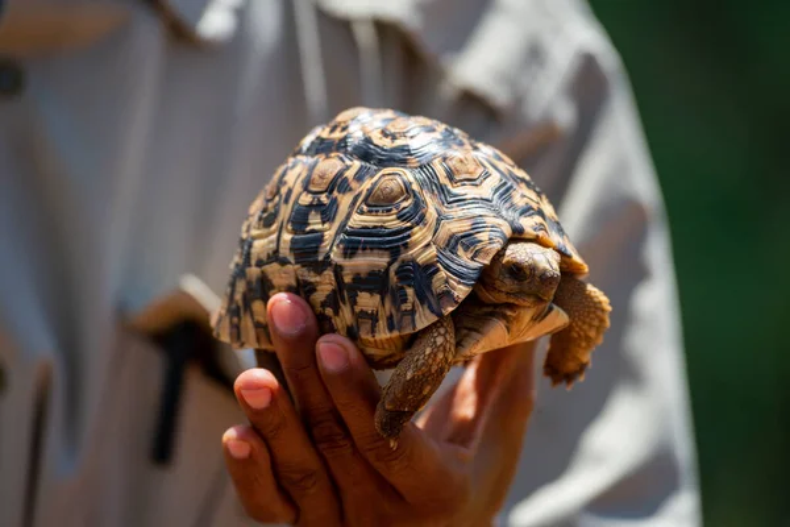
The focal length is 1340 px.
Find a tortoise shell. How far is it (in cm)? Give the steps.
Pixel: (382, 227)
Edges: (232, 272), (535, 185)
Size in the image = sqrt((535 - 232)^2 + (272 - 185)^2) = 315 px
Physical size: about 11.8 cm
Distance from the camera = focal length * physical size / size in the image = 1340 * 11.8 / 315 = 50.2 cm
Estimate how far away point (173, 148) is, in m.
0.659
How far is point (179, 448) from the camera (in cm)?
63.8
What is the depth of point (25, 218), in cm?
62.5
